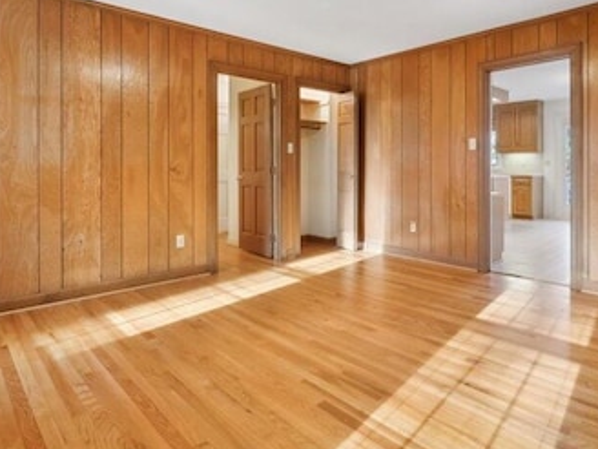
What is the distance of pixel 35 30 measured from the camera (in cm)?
340

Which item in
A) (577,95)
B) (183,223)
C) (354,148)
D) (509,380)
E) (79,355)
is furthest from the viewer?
(354,148)

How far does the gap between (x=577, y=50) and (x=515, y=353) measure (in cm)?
272

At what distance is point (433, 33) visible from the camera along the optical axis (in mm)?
4131

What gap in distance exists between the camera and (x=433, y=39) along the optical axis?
431 centimetres

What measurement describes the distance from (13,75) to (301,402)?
10.4 ft

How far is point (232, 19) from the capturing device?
3887 millimetres

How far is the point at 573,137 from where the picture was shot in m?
3.43

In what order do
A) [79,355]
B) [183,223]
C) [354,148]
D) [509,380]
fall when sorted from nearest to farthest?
[509,380], [79,355], [183,223], [354,148]

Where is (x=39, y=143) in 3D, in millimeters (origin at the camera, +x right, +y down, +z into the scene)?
(-1990, -668, 3515)

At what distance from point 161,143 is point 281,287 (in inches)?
69.4

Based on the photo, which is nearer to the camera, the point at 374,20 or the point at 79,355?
the point at 79,355

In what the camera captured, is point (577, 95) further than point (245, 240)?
No

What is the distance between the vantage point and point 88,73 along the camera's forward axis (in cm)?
366

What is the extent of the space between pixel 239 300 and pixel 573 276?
2915mm

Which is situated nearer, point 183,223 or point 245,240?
point 183,223

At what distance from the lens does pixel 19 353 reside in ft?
9.16

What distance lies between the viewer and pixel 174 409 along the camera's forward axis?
2.08m

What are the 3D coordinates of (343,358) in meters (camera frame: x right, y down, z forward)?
(0.28, 0.75, 2.49)

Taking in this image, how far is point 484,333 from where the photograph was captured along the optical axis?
9.05ft

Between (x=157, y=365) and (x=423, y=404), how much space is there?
1.45 m

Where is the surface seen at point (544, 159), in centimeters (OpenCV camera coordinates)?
(539, -144, 855)

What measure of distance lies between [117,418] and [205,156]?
9.21ft
